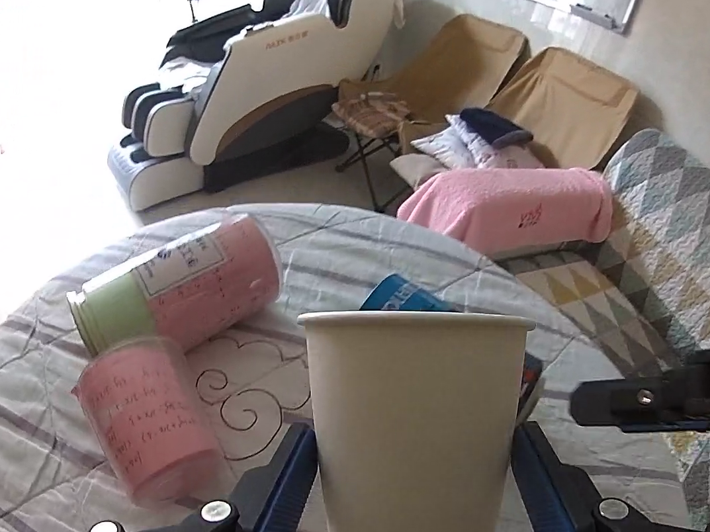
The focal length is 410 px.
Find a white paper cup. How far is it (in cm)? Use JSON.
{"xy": [414, 398], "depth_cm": 9.0}
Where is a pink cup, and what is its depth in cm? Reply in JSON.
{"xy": [135, 392], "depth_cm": 15.7}
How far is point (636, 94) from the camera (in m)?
1.039
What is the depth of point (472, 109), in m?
1.233
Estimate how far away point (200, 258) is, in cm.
21.4
